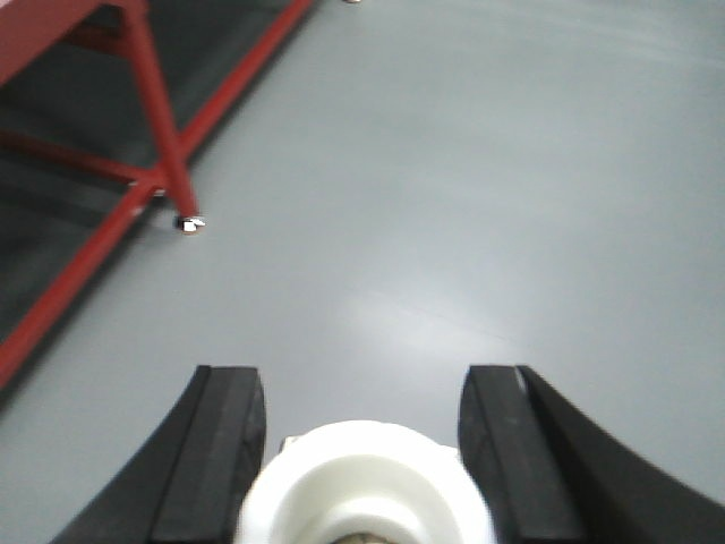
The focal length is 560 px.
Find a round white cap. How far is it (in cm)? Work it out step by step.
Location: (368, 482)
Edge pixels: (255, 482), (474, 482)
Span in pixels = 474 - 255 = 219 px
Physical span ~ 3.9 cm
Depth = focal length * physical span / span in pixels = 560 * 3.9 / 219 = 10.0 cm
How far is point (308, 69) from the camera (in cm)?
208.3
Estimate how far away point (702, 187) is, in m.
1.706
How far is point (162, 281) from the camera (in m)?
1.431
